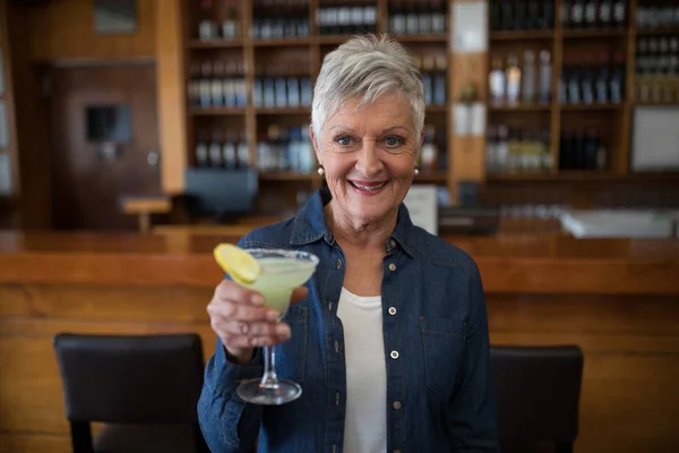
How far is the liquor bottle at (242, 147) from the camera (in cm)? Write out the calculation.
Edge pixels: (241, 131), (244, 167)
Physical size ≈ 32.6 cm
Size in the image = sqrt((244 - 241)^2 + (167 - 131)^2) = 36 px
Focal length ≈ 600 px
Distance from the camera = focal length * physical size / size in the image = 600 * 32.6 / 36 = 543.3 cm
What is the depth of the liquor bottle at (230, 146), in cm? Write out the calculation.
Edge pixels: (228, 130), (230, 168)
Physical size ≈ 34.9 cm
Size in the image = sqrt((230 - 228)^2 + (168 - 130)^2) = 38 px
Distance from the camera = focal length * physical size / size in the image = 600 * 34.9 / 38 = 551.1 cm
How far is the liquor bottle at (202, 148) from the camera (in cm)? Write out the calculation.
Edge pixels: (201, 130), (202, 167)
Physical size ≈ 34.4 cm
Size in the image = sqrt((202 - 201)^2 + (167 - 130)^2) = 37 px
Distance from the camera = focal length * physical size / size in the image = 600 * 34.4 / 37 = 557.8 cm
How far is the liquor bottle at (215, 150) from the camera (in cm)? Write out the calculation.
Edge pixels: (214, 130), (216, 167)
Physical size ≈ 34.6 cm
Size in the image = sqrt((216 - 214)^2 + (167 - 130)^2) = 37 px
Distance from the camera = focal length * physical size / size in the image = 600 * 34.6 / 37 = 561.1 cm
